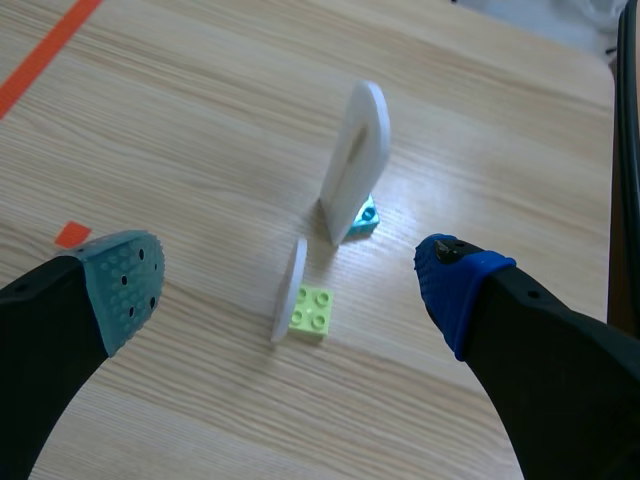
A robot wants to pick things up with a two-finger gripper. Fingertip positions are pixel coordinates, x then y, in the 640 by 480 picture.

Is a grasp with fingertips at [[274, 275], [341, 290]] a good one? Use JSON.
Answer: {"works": true}

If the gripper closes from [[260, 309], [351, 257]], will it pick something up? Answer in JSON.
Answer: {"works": false, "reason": "blocked"}

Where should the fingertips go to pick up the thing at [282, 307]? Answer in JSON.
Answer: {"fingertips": [[263, 290], [346, 295]]}

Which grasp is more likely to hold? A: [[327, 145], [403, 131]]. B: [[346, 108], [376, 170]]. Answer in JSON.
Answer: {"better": "A", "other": "too_narrow"}

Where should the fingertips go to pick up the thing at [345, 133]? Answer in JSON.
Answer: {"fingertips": [[339, 86], [384, 196]]}

